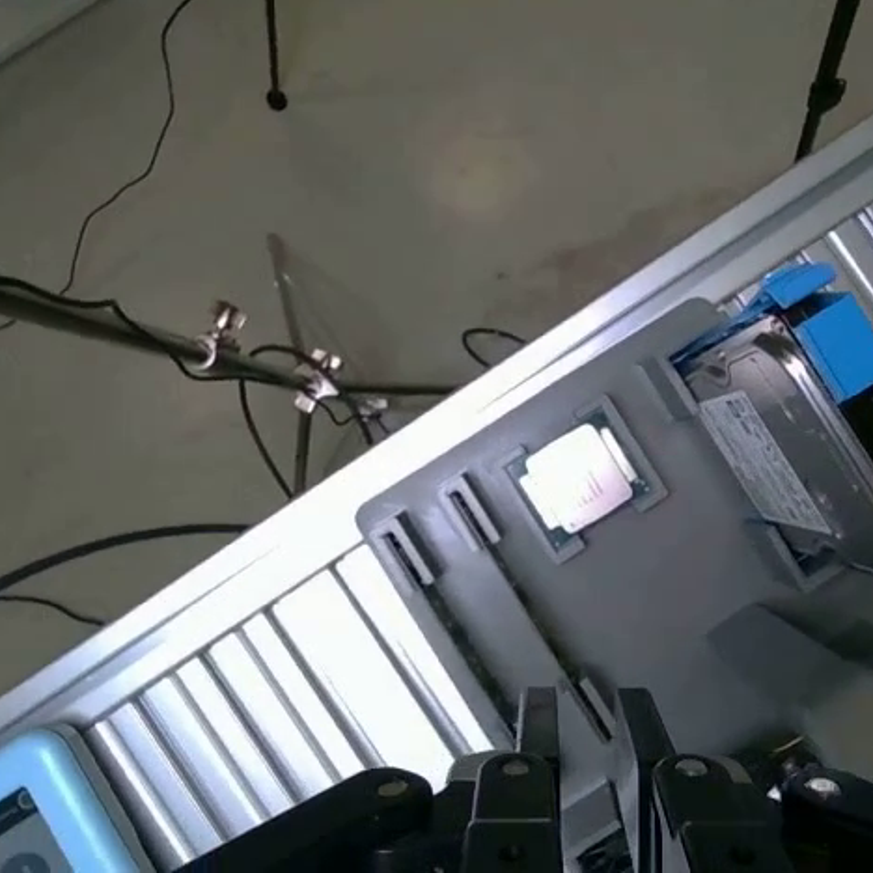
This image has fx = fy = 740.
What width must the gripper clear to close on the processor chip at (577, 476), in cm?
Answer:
The processor chip at (577, 476) is roughly 5.0 cm across.
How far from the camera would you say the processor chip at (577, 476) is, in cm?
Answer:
The camera sees the processor chip at (577, 476) at a depth of 34.8 cm.
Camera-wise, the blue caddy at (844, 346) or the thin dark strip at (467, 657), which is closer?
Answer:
Comparing the blue caddy at (844, 346) and the thin dark strip at (467, 657), the smaller distance from the camera belongs to the blue caddy.
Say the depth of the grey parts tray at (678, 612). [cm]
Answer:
Measured from the camera, the grey parts tray at (678, 612) is 36.0 cm away.
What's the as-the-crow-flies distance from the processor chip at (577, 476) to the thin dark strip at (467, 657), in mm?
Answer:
The processor chip at (577, 476) and the thin dark strip at (467, 657) are 99 mm apart.
